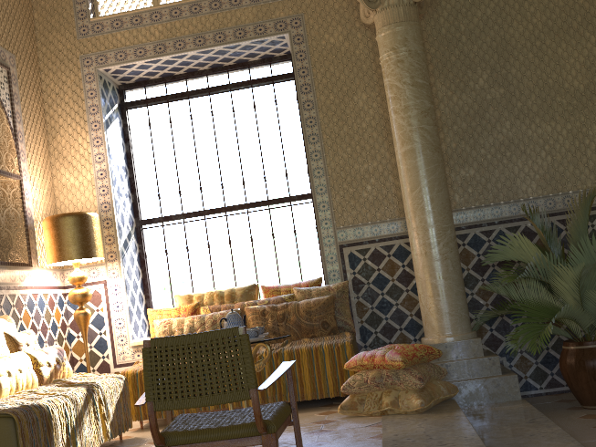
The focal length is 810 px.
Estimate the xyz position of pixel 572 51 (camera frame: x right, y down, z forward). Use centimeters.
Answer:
(362, -227, 1086)

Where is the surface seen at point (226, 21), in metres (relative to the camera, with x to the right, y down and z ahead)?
(-1.01, -2.86, 11.38)

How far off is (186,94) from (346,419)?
6.01 meters

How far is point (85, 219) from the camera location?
33.8 feet

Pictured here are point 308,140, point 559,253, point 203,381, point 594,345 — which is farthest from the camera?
point 308,140

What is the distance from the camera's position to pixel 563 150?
10779 millimetres

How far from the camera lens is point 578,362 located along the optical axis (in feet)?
29.8

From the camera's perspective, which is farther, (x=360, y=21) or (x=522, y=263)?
(x=360, y=21)

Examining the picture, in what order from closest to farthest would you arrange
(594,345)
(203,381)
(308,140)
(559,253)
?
(203,381), (594,345), (559,253), (308,140)

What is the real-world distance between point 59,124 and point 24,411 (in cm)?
582

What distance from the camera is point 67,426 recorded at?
7368 millimetres

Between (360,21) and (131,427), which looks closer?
(131,427)

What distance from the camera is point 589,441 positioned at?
762 cm

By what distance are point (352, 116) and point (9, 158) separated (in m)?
4.56

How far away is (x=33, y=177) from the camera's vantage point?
10.8 metres

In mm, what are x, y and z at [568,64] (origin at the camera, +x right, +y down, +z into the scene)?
(3565, -2107, 10863)

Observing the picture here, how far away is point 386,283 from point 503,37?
143 inches

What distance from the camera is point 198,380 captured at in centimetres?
460

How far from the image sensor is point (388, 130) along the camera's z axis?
36.2 feet

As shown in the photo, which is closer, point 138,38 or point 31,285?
point 31,285

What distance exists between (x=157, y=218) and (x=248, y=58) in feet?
9.14

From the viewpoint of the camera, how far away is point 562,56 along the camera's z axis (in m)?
10.9

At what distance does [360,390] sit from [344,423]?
0.48 metres
